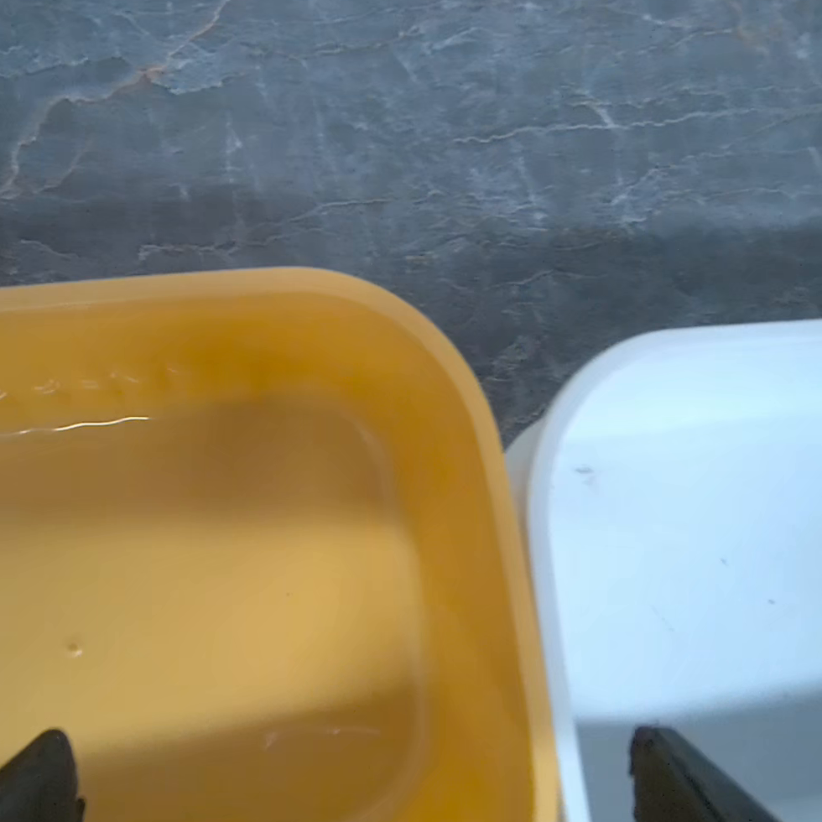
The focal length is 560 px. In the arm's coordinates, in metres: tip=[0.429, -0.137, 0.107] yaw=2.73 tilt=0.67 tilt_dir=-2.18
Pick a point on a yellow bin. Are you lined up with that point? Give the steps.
Yellow bin: at (58, 301)
Spot straight below the gripper: (302, 670)
Offset right in the picture ≈ -0.062 m
Offset up in the picture ≈ 0.087 m
Picture right, in the arm's axes = (cos(yaw), sin(yaw)) = (cos(2.73), sin(2.73)) = (-0.916, 0.400)
Picture up, in the arm's axes = (-sin(yaw), cos(yaw)) = (-0.400, -0.916)
Move = offset right * picture right + offset up * picture up = -0.062 * (-0.916, 0.400) + 0.087 * (-0.400, -0.916) = (0.022, -0.104) m
Goal = tip + move = (0.429, -0.137) + (0.022, -0.104) = (0.451, -0.241) m
Length of the move = sqrt(0.022^2 + (-0.104)^2) = 0.106 m
Lined up (within 0.02 m)? 0.106 >= 0.02, so no
